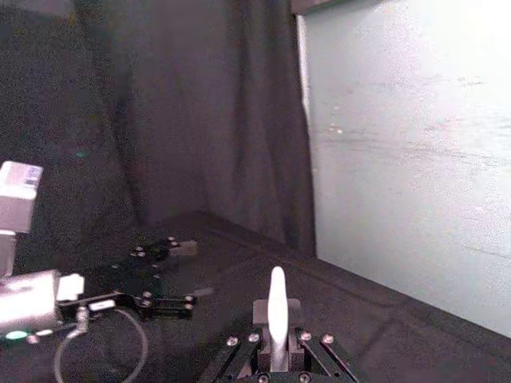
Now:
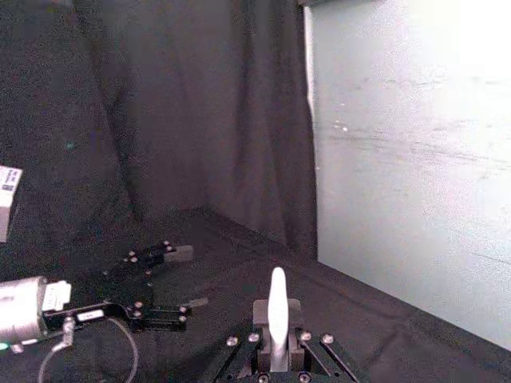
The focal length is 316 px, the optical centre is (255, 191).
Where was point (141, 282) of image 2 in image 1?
[149, 275]
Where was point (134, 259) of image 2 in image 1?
[141, 254]
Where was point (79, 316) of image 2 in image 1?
[92, 306]
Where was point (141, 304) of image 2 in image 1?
[149, 294]
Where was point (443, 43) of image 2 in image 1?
[432, 47]
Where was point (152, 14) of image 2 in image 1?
[153, 23]
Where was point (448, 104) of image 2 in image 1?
[438, 104]
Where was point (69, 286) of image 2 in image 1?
[82, 278]
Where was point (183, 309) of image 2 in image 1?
[189, 298]
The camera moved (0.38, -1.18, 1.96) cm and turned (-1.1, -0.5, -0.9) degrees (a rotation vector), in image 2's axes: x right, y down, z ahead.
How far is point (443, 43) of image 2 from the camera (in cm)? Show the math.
Match in image 1: (432, 47)
Lens distortion: small
Without the rotation = (432, 47) rotated by (1.1, 0.5, 0.9) degrees = (440, 42)
Disparity in x = 440 - 443 = -3 px, too small to triangulate
Depth by eye: about 57.9 cm
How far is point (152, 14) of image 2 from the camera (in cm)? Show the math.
Match in image 1: (153, 23)
Lens distortion: small
Without the rotation = (153, 23) rotated by (1.1, 0.5, 0.9) degrees = (158, 14)
Disparity in x = 158 - 152 = 6 px, too small to triangulate
Depth by eye: about 66.8 cm
